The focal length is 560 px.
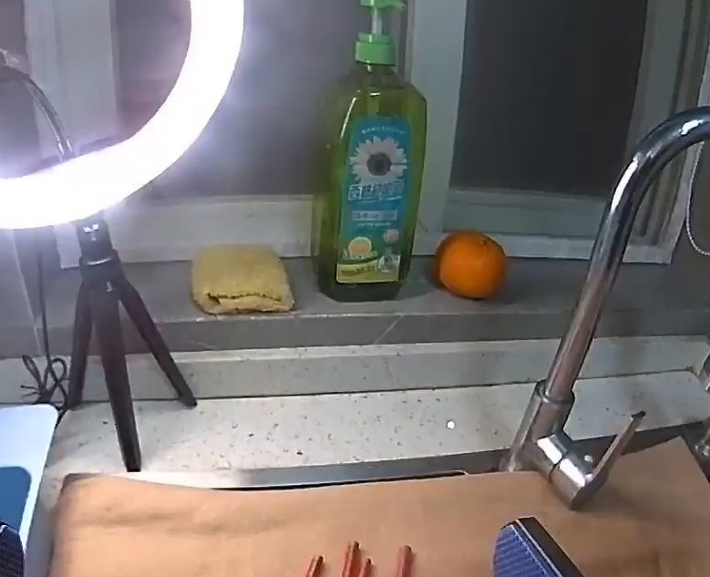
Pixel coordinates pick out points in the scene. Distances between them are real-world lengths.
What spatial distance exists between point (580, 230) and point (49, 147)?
1.961 ft

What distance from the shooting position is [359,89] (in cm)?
43.4

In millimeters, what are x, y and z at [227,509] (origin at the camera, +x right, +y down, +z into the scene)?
(-83, 148, 349)

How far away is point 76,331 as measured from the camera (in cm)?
41.8

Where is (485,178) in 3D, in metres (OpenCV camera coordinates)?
(0.154, -0.130, 0.637)

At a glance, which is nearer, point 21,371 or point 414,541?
point 414,541

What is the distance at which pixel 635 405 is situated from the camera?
0.56 meters

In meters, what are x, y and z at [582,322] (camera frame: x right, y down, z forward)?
(0.161, 0.019, 0.372)

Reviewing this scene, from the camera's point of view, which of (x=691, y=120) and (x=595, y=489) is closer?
(x=691, y=120)

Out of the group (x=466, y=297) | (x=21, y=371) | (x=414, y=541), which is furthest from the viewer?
(x=466, y=297)

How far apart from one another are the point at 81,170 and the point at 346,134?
0.688 ft

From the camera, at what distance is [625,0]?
540 millimetres

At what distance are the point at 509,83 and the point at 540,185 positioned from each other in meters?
0.14

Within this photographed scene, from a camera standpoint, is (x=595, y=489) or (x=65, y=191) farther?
(x=595, y=489)

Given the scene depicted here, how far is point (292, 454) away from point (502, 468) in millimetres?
181

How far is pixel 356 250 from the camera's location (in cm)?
49.0

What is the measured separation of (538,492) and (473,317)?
0.623 feet

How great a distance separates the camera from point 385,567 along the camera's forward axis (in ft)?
1.07

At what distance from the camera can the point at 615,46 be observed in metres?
0.57

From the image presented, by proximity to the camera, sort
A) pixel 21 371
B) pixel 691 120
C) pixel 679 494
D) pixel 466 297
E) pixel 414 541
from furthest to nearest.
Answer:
pixel 466 297 → pixel 21 371 → pixel 679 494 → pixel 414 541 → pixel 691 120

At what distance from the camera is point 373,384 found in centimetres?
53.2

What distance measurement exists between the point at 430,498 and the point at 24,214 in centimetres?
33.7

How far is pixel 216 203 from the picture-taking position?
54.9 centimetres
